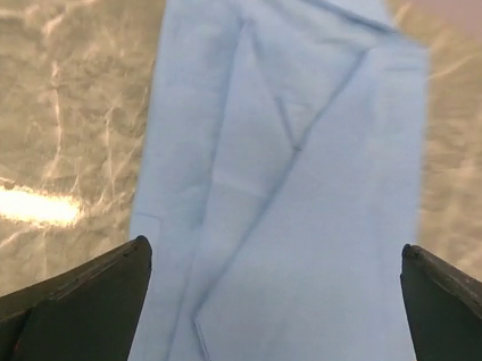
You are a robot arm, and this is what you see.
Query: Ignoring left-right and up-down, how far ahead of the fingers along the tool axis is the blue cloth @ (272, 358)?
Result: approx. 48 millimeters
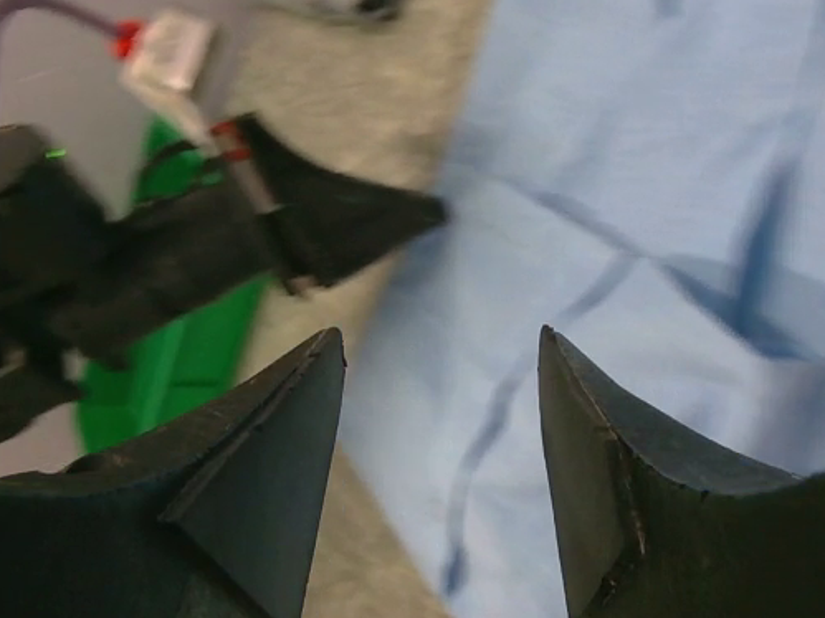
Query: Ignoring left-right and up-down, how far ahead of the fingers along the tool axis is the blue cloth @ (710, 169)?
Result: approx. 122 millimeters
